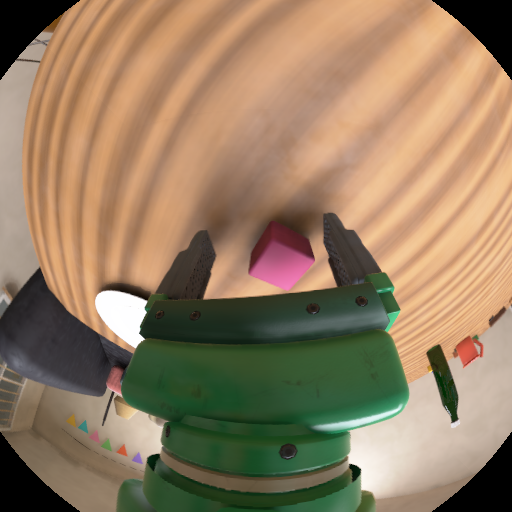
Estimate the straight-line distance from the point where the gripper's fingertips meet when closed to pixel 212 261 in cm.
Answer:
5.0

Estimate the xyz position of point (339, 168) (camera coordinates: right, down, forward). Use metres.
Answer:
(0.067, -0.070, 0.129)

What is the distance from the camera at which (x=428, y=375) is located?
5.379 ft

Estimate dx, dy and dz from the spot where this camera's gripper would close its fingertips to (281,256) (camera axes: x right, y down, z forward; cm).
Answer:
(1.1, 1.7, -1.0)

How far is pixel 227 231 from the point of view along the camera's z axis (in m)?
0.17

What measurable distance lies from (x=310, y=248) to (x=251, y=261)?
52 millimetres

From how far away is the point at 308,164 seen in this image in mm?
130

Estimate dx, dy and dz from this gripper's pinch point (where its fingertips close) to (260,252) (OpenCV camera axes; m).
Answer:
(-0.005, 0.014, -0.007)

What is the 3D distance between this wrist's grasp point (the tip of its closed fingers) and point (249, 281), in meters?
0.07

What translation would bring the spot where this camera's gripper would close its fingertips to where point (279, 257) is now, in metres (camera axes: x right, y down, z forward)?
(0.010, 0.018, -0.009)

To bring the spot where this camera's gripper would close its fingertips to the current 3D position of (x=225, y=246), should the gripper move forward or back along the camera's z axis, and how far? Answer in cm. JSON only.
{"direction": "forward", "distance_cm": 2.9}

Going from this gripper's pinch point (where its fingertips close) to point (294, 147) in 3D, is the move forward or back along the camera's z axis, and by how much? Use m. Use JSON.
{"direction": "back", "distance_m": 0.029}

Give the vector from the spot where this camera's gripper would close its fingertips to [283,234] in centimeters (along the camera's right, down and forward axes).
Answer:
(1.4, 0.0, -0.5)

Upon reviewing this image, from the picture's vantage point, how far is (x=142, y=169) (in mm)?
136

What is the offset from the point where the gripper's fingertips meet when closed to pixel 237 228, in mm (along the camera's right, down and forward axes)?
(-25, -8, 16)

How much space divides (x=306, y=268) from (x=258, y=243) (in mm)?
48

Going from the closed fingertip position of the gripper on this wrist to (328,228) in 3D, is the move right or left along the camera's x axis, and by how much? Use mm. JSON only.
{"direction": "right", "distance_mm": 44}

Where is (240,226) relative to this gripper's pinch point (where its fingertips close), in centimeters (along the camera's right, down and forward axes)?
(-2.2, -1.0, 1.5)

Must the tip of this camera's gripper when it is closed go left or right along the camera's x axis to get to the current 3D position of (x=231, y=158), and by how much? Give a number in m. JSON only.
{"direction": "left", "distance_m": 0.027}

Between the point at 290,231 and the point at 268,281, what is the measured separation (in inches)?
1.86
